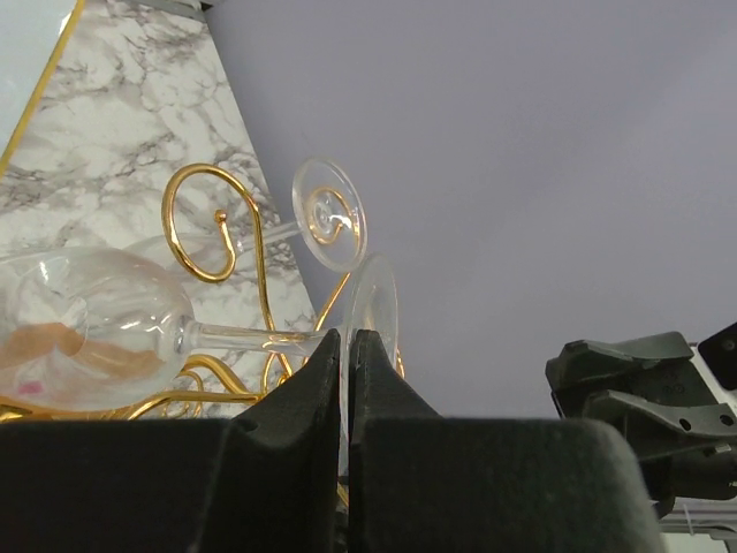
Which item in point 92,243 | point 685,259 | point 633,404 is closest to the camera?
point 633,404

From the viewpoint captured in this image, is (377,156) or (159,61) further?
(377,156)

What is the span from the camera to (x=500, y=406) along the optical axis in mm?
807

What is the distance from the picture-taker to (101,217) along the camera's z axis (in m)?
0.50

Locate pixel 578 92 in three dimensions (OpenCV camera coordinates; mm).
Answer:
(279, -257, 607)

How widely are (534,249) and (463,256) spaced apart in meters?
0.11

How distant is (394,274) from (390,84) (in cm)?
31.4

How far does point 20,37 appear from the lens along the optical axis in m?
0.37

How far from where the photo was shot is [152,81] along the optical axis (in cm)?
61.3

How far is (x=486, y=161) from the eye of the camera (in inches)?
27.00

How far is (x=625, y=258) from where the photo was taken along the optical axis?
64.9 cm

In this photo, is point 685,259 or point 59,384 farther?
point 685,259

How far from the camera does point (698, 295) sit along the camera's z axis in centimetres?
62.6

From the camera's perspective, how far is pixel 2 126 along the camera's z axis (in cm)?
37.8

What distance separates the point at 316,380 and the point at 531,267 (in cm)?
66.5

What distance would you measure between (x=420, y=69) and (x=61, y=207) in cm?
51.6

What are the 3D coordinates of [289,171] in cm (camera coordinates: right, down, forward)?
(-15.2, -20.4, 82.4)

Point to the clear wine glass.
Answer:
(92,310)
